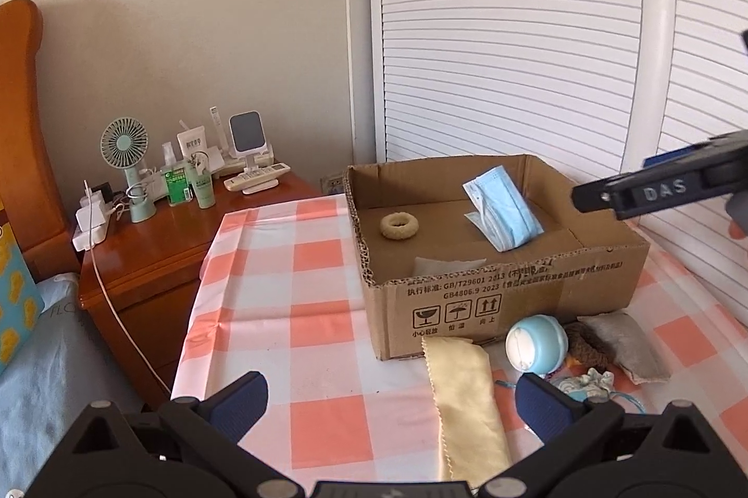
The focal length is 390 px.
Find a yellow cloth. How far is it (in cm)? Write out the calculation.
Position in the image: (461, 398)
Opposite edges: (438, 414), (497, 406)
Span in the image = √((497 - 438)² + (414 - 406)²) = 60 px
Real span ≈ 4.2 cm
Depth = focal length × real span / span in the image = 390 × 4.2 / 60 = 27.3 cm
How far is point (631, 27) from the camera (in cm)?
39.5
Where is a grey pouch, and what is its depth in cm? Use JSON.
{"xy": [628, 346], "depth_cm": 27.7}
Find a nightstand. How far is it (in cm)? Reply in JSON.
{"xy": [188, 247], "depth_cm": 56.4}
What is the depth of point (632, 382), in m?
0.268
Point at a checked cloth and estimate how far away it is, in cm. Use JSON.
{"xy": [313, 257], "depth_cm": 42.7}
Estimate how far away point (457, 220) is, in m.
0.457
